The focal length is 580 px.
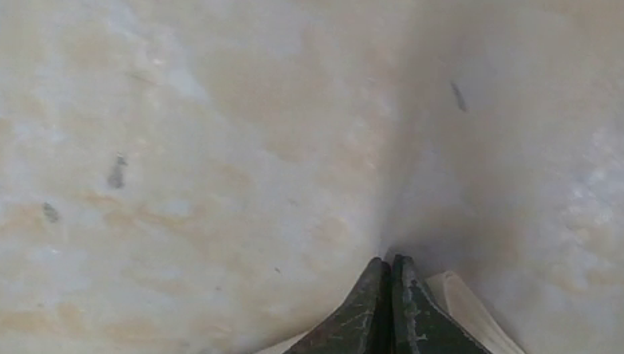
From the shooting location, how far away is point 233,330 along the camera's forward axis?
170 mm

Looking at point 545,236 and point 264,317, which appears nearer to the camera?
point 545,236

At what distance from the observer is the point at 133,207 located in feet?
0.539

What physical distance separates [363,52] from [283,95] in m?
0.022

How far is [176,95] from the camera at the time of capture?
150 millimetres

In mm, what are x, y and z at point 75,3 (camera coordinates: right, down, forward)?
(-55, -41, 148)

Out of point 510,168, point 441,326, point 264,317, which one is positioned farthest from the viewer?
point 264,317

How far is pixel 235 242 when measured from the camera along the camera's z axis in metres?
0.159

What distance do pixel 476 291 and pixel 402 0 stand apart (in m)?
0.074

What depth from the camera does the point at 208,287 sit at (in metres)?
0.167

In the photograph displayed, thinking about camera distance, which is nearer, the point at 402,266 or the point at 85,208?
the point at 402,266

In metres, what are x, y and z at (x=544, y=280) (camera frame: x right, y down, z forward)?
(0.059, 0.026, 0.139)

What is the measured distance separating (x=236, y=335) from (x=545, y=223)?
92mm

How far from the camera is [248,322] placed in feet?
0.550

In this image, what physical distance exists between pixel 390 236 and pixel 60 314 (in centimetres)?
10.4

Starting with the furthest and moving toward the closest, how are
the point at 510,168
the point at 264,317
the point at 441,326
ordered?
1. the point at 264,317
2. the point at 510,168
3. the point at 441,326

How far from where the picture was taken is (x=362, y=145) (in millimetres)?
141

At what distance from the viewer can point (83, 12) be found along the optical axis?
149 millimetres

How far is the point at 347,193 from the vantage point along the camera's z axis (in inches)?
5.75

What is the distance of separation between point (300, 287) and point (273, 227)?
0.019m

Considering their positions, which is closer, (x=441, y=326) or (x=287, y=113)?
(x=441, y=326)

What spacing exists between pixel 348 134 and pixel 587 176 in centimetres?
5.8

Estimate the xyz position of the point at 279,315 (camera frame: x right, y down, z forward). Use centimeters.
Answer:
(-0.9, 3.9, 16.4)
